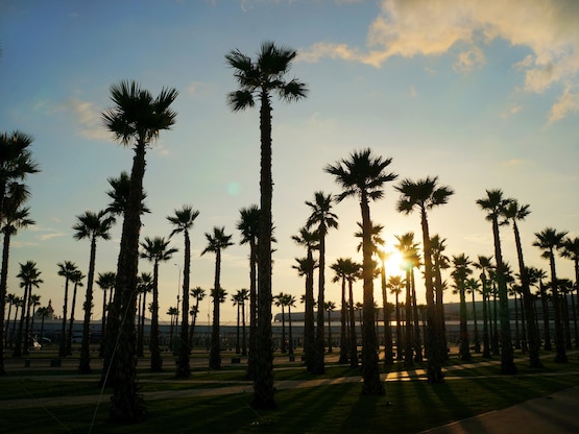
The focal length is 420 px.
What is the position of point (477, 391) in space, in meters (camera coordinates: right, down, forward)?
(9.36, 8.71, 20.96)

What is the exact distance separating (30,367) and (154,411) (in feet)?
97.3

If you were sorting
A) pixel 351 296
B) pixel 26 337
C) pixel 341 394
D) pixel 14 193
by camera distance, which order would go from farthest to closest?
pixel 26 337 > pixel 351 296 > pixel 14 193 > pixel 341 394

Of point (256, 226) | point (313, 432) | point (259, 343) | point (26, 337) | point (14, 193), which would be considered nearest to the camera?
point (313, 432)

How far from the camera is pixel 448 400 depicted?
1817 centimetres

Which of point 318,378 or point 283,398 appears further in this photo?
point 318,378

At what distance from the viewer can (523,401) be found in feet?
56.7

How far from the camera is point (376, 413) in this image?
15202 mm

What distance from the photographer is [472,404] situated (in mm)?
16926

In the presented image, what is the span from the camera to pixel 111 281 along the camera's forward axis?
223 feet

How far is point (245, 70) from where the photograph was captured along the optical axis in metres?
20.4

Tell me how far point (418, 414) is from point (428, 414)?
1.04 ft

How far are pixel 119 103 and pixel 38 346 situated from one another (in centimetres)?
8091

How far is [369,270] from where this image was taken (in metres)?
23.1

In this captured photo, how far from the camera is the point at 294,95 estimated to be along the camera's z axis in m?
21.0

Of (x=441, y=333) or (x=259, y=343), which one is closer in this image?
(x=259, y=343)

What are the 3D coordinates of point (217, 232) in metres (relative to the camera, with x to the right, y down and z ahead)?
(-6.86, 1.45, 40.69)

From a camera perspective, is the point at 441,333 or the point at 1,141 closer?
the point at 1,141

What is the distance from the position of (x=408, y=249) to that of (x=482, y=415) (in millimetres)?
33490

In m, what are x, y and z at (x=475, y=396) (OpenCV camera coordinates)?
(8.42, 8.16, 19.06)

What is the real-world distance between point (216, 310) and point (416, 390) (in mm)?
21616

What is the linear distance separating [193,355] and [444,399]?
57.2 metres

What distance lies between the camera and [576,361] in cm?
4218
